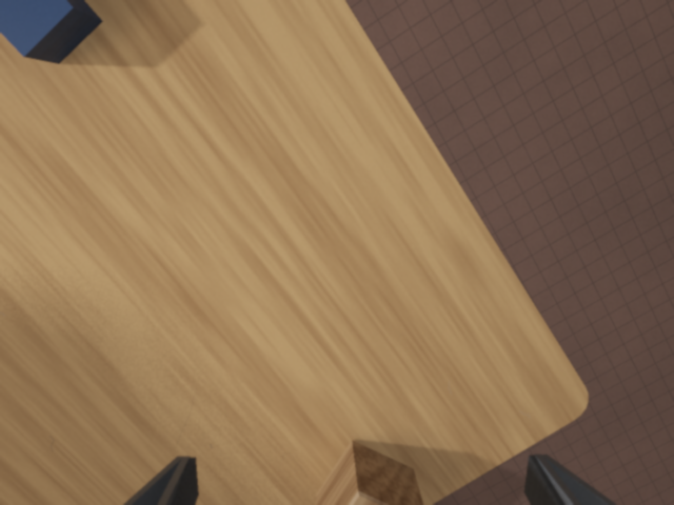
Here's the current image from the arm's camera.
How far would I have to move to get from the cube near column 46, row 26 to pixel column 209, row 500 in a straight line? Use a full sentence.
The vector from the cube near column 46, row 26 to pixel column 209, row 500 has a length of 0.264m.
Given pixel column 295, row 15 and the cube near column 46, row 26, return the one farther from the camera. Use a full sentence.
Out of pixel column 295, row 15 and the cube near column 46, row 26, the one further from the camera is pixel column 295, row 15.
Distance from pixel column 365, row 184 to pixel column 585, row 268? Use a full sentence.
The distance separating pixel column 585, row 268 and pixel column 365, row 184 is roughly 0.130m.
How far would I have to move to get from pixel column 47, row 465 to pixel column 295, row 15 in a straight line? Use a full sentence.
A string stretched from pixel column 47, row 465 to pixel column 295, row 15 would measure 0.284m.
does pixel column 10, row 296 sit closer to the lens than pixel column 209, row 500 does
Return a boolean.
true
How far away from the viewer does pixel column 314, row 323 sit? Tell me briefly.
Pixel column 314, row 323 lies at roughly 0.269m from the camera.
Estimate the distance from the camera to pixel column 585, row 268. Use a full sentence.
In this image, the depth of pixel column 585, row 268 is roughly 0.268m.
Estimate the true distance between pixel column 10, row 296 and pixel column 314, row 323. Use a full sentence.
The real-world distance between pixel column 10, row 296 and pixel column 314, row 323 is approximately 0.160m.
